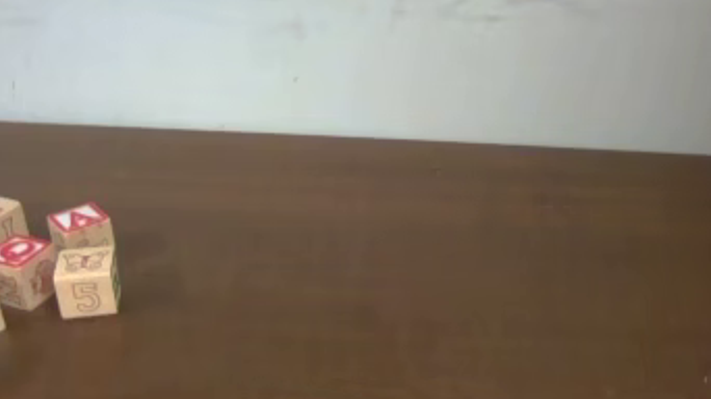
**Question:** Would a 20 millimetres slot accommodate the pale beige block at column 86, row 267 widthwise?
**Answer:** No.

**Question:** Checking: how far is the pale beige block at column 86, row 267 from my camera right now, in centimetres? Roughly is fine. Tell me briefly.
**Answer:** The depth of the pale beige block at column 86, row 267 is 39 centimetres.

